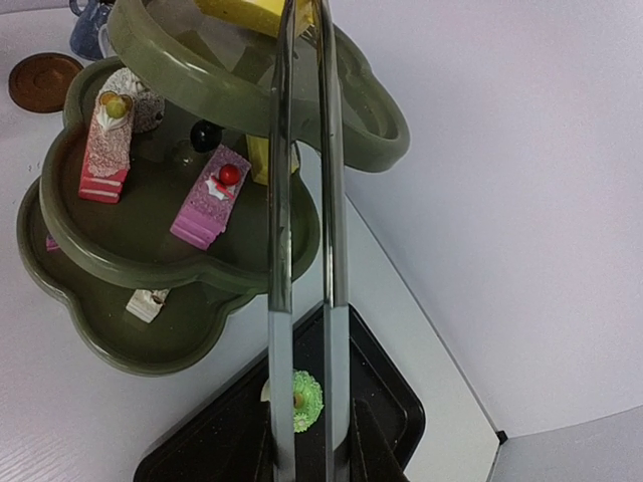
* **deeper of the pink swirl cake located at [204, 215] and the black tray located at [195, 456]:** The black tray
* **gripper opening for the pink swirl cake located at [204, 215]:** 2.7 cm
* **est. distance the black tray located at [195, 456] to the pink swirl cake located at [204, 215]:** 23.0 cm
